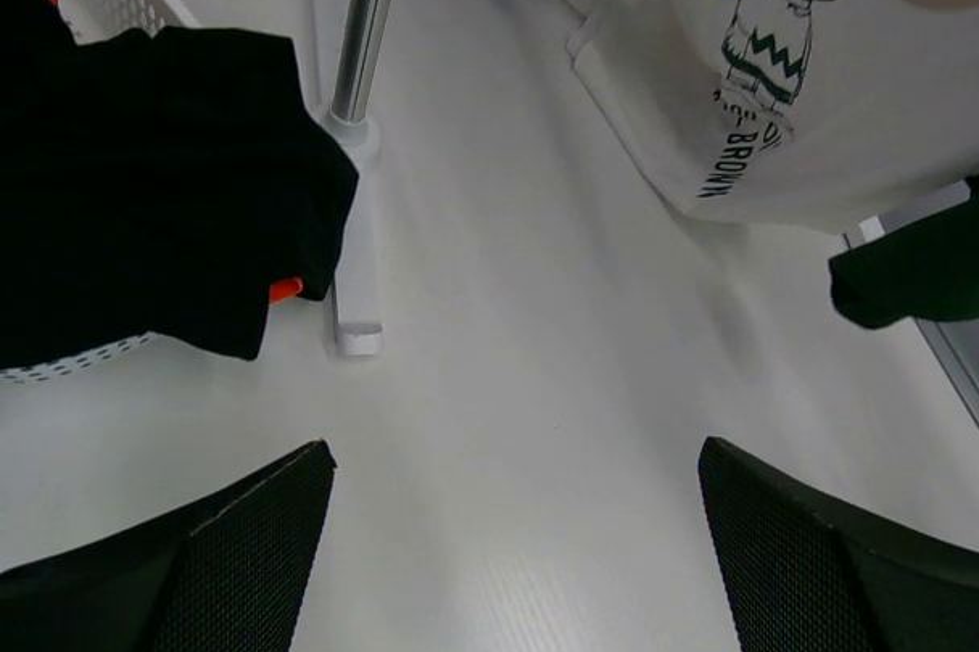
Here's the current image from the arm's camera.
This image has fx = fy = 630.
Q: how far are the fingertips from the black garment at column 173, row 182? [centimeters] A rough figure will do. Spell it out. twenty-six centimetres
